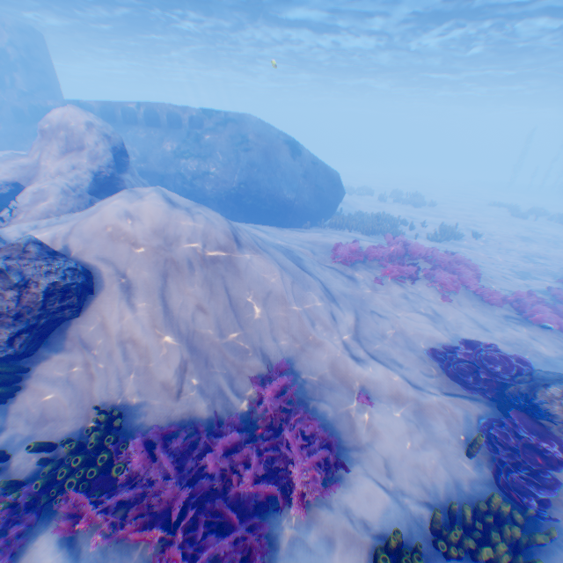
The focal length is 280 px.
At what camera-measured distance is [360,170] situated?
57.6 metres

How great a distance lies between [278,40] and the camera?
2438 centimetres

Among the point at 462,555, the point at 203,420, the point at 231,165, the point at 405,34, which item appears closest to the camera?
the point at 462,555

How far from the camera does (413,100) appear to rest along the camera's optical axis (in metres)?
53.6

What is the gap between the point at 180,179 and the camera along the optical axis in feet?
51.6

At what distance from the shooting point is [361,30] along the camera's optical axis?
20.7 meters

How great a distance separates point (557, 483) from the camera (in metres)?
5.06

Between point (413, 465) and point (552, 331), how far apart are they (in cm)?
848

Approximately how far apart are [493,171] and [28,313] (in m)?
97.9

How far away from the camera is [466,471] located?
553 cm

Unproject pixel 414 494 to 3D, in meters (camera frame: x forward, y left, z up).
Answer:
(5.13, -2.43, -3.89)

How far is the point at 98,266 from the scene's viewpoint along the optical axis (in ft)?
19.5

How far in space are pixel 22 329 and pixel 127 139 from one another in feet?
49.2

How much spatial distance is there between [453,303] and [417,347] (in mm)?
3406

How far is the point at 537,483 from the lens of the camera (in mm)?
5078

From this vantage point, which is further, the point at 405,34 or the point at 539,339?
the point at 405,34

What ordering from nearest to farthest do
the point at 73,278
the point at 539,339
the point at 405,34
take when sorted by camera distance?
the point at 73,278 → the point at 539,339 → the point at 405,34

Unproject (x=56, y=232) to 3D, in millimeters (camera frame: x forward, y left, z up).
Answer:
(6504, 5193, 1128)

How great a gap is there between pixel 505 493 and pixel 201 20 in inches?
1179

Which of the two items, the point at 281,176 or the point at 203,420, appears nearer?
the point at 203,420

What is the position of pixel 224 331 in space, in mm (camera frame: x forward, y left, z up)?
(6473, 1305, -1143)

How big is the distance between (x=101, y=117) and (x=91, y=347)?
55.6 ft

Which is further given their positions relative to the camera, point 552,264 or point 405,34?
point 405,34
